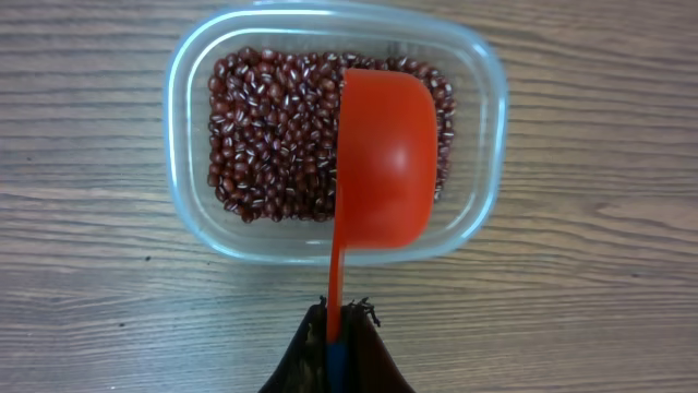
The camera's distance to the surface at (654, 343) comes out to 32 cm.
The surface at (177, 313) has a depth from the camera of 24 cm.
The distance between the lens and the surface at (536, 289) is 29 cm.
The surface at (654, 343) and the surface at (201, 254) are 40 cm apart.
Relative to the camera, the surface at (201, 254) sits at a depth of 24 cm.
